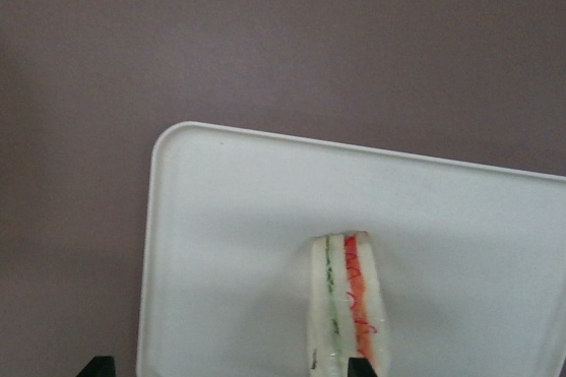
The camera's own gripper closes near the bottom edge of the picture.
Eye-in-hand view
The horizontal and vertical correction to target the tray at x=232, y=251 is 15 mm left and 8 mm up.
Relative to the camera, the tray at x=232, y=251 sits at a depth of 349 mm.
